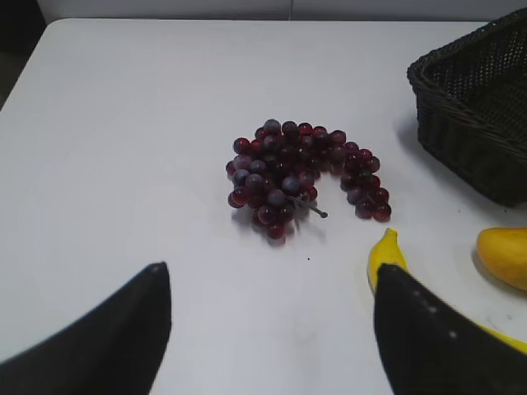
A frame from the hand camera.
Right now, the black basket at (478, 123) is 13.6 inches from the gripper tips.
Depth-wise, along the approach, the grape at (303, 176) lies in front of the fingers by 11.4 inches.
Horizontally, the banana at (385, 257) is offset from the gripper to the right.
Compared with the fingertips, the grape at (303, 176) sits off to the side by 1.4 inches right.
